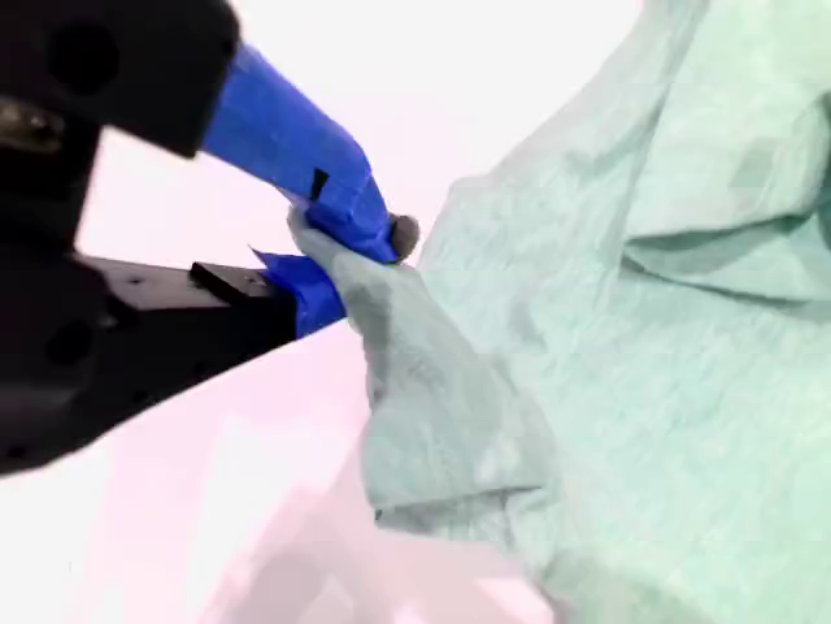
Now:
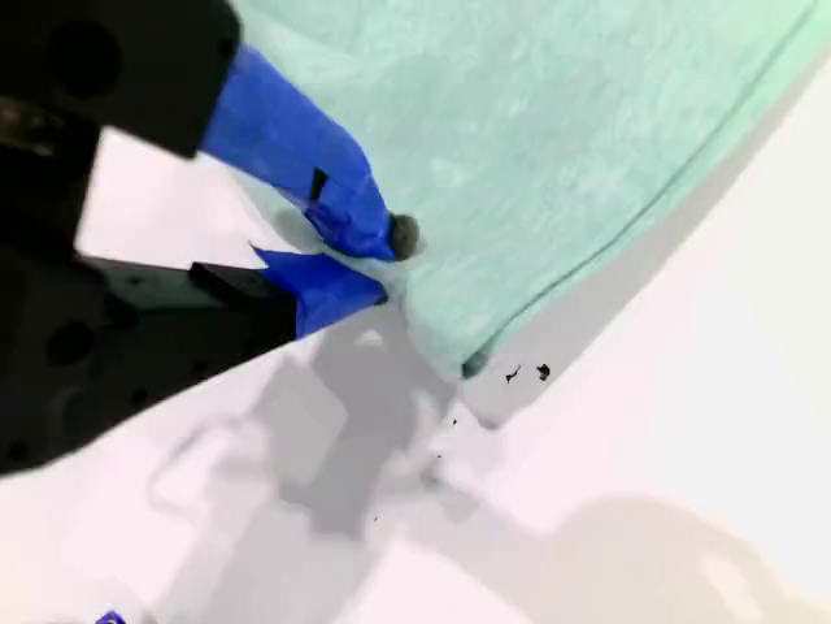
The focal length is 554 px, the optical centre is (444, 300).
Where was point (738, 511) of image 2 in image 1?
out of view
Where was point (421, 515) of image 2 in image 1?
out of view
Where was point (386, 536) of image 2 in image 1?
out of view
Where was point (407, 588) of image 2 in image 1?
out of view
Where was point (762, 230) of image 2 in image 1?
out of view
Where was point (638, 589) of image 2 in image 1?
out of view
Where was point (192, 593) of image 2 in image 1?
out of view
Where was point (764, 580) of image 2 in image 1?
out of view
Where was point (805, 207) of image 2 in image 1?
out of view
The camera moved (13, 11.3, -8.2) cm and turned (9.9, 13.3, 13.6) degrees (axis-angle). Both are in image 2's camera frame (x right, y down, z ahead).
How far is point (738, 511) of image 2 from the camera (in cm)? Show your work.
Same point in image 1: out of view, so can't triangulate
Estimated depth ≈ 10.5 cm
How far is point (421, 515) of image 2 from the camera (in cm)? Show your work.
Same point in image 1: out of view, so can't triangulate
Estimated depth ≈ 13.2 cm
